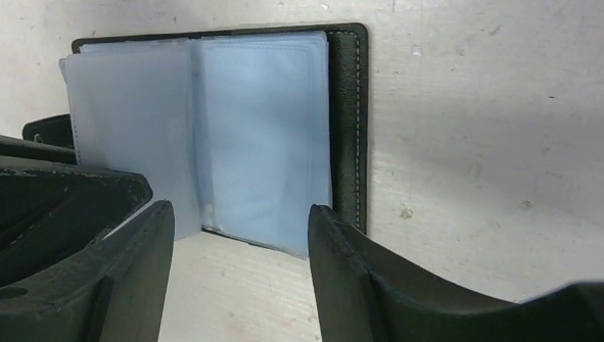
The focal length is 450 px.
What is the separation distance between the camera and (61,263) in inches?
3.41

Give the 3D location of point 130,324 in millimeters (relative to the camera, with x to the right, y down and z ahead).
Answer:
(-36, 32, 91)

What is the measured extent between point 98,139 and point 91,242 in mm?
43

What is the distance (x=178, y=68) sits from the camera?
19.3 centimetres

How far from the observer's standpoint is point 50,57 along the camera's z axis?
0.780ft

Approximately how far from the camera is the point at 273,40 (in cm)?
17.7

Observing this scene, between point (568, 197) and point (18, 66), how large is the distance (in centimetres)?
28.9

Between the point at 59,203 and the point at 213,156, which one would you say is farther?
the point at 213,156

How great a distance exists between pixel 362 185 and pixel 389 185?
0.011m

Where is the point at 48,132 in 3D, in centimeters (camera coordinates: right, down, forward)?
(-13.6, -2.1, 22.3)

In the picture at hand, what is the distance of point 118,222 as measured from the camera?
182mm

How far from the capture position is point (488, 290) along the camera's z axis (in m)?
0.192

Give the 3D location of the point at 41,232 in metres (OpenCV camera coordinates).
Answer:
(-0.099, 0.024, 0.158)

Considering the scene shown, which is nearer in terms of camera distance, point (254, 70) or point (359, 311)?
point (359, 311)

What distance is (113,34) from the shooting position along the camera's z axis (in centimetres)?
21.5

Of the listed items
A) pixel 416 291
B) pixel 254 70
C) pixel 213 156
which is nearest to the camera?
pixel 416 291

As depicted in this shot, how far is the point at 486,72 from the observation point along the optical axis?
0.162 meters

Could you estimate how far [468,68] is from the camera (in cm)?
16.4

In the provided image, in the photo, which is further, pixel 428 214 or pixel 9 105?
pixel 9 105

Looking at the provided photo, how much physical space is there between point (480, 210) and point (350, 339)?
107 mm

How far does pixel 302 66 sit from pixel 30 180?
110mm

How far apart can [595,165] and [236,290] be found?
6.83 inches

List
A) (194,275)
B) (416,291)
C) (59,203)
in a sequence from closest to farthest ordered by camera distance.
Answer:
(416,291) < (59,203) < (194,275)
